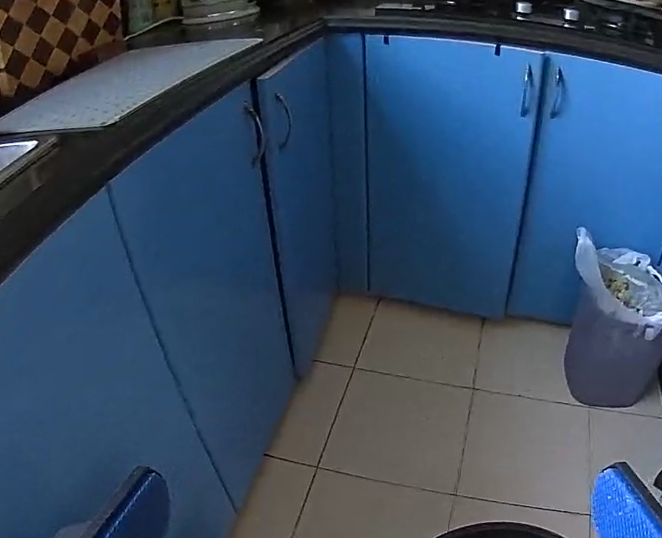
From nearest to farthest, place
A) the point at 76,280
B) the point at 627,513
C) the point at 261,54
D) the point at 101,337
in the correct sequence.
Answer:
the point at 627,513 < the point at 76,280 < the point at 101,337 < the point at 261,54

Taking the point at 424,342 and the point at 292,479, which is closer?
the point at 292,479

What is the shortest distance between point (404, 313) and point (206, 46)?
89.3 centimetres

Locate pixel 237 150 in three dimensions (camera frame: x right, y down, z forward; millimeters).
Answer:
(-145, -184, 776)

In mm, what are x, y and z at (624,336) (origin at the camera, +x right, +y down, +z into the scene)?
(612, 128, 951)

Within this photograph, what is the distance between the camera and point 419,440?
1.08m

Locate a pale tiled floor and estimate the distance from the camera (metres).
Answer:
(422,431), 1.103 metres

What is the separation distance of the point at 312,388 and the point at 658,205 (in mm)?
934

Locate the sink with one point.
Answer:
[7,160]

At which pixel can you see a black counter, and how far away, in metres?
[281,30], 0.892 metres

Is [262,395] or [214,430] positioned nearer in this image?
[214,430]

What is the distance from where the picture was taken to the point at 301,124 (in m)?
0.97

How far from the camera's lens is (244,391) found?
911mm

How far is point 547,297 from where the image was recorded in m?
1.26

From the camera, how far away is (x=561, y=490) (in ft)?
3.08

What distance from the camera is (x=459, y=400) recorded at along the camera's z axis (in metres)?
1.16

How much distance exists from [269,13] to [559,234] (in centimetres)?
86.0

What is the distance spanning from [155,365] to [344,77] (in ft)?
2.49

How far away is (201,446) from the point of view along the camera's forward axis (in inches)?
30.32

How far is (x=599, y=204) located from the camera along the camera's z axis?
1.07m
